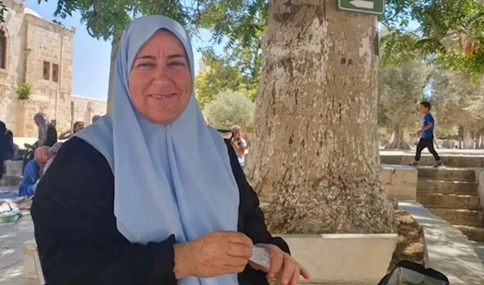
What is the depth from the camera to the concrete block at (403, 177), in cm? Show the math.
Edges: (391, 176), (417, 176)
Physical span across the line of sight ≈ 35.3 cm
Span in pixels = 417 − 391 = 26 px
Focal length ≈ 480 px
Distance from the camera = focal length × physical span / span in pixels = 480 × 35.3 / 26 = 651.7 cm
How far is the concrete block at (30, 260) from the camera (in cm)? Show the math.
Edges: (28, 240), (30, 279)
Physical span across the line of sight ≈ 23.6 cm
Span in pixels = √((30 − 28)² + (279 − 240)²) = 39 px
Distance from the camera = focal length × physical span / span in pixels = 480 × 23.6 / 39 = 290.5 cm
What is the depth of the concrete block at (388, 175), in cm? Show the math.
Edges: (387, 168), (387, 184)
Physical span across the line of sight ≈ 22.2 cm
Span in pixels = 184 − 168 = 16 px
Distance from the camera = focal length × physical span / span in pixels = 480 × 22.2 / 16 = 666.0 cm
